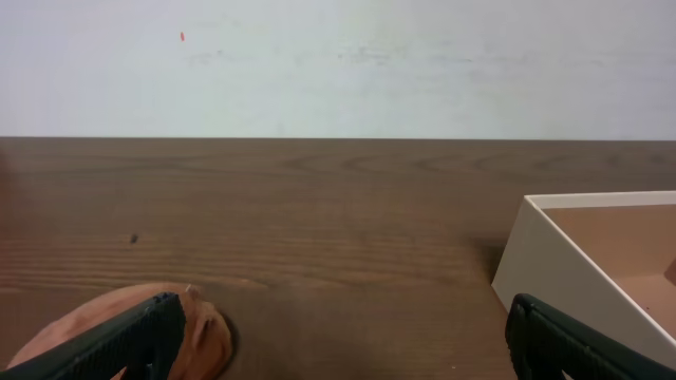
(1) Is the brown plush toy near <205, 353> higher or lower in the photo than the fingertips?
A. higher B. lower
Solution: B
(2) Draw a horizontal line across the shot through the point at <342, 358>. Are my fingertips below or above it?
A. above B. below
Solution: A
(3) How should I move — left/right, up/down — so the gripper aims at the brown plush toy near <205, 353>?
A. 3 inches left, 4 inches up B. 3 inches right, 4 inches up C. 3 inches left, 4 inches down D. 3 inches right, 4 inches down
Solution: C
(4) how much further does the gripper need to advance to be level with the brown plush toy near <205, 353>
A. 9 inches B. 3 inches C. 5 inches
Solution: B
